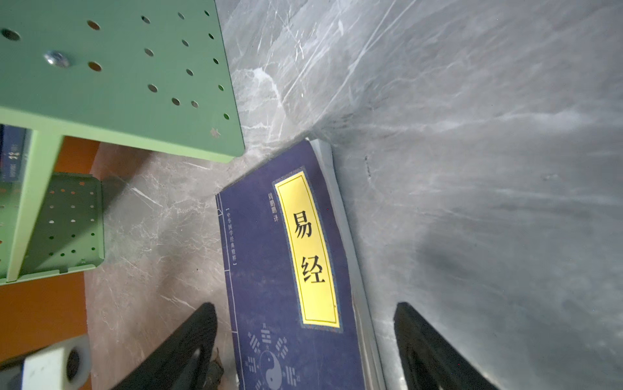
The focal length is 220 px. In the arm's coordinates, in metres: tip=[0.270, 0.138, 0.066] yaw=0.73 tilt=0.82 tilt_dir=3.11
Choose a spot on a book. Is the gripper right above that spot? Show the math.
Book: at (299, 312)
Where the gripper would land: (347, 283)
Offset right in the image ≈ -0.035 m
Offset up in the image ≈ -0.025 m
Image right, in the arm's axes = (cos(yaw), sin(yaw)) = (cos(0.73), sin(0.73)) = (0.745, 0.667)
Image up, in the arm's axes = (-sin(yaw), cos(yaw)) = (-0.667, 0.745)
Move = offset right × image right + offset up × image up = -0.035 × (0.745, 0.667) + (-0.025) × (-0.667, 0.745) = (-0.009, -0.042) m
Goal = tip + move = (0.270, 0.138) + (-0.009, -0.042) = (0.261, 0.096) m
Distance to move = √((-0.009)² + (-0.042)²) = 0.043 m
Lined up (within 0.02 m)? 0.043 ≥ 0.02, so no
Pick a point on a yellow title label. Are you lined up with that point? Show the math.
Yellow title label: at (306, 234)
Where the gripper would land: (347, 283)
Offset right in the image ≈ -0.029 m
Offset up in the image ≈ 0.025 m
Image right, in the arm's axes = (cos(yaw), sin(yaw)) = (cos(0.73), sin(0.73)) = (0.745, 0.667)
Image up, in the arm's axes = (-sin(yaw), cos(yaw)) = (-0.667, 0.745)
Move = offset right × image right + offset up × image up = -0.029 × (0.745, 0.667) + 0.025 × (-0.667, 0.745) = (-0.038, -0.001) m
Goal = tip + move = (0.270, 0.138) + (-0.038, -0.001) = (0.232, 0.137) m
Distance to move = √((-0.038)² + (-0.001)²) = 0.038 m
Lined up (within 0.02 m)? 0.038 ≥ 0.02, so no
